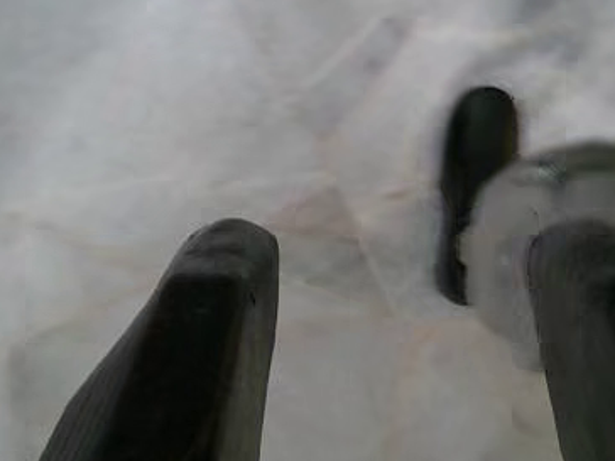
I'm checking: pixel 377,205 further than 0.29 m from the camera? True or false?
True.
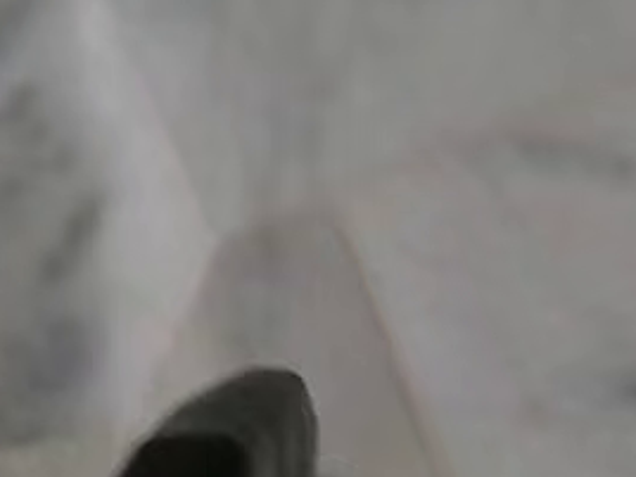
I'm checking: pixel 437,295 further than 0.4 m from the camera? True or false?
True.
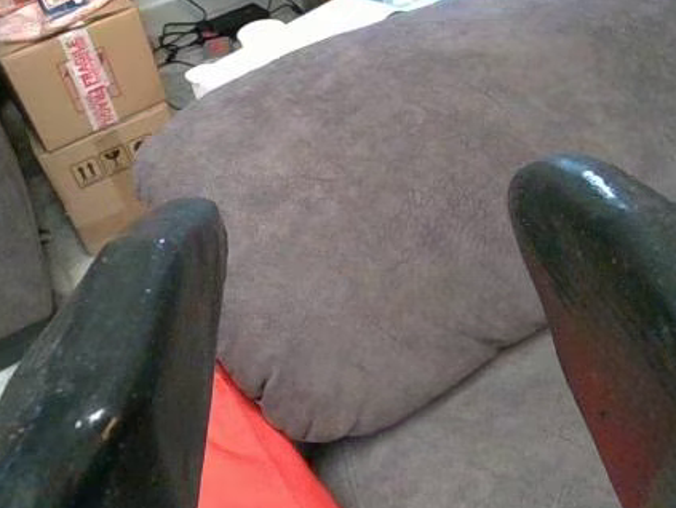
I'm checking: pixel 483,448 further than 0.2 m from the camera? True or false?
True.
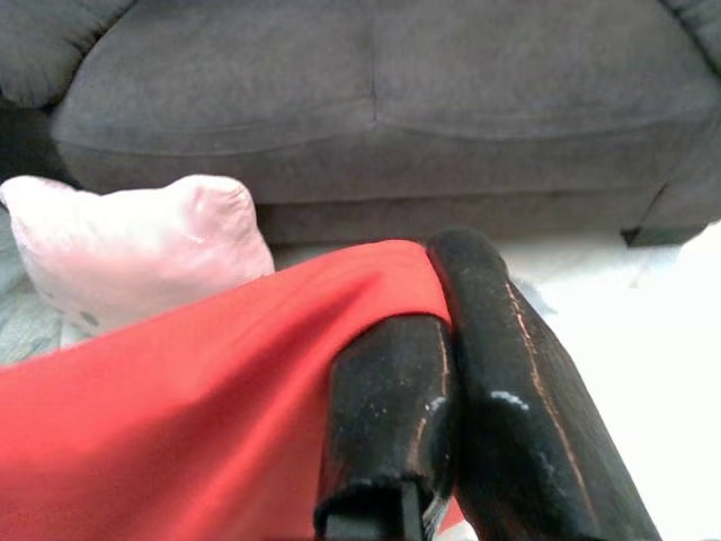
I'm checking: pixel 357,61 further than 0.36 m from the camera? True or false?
True.
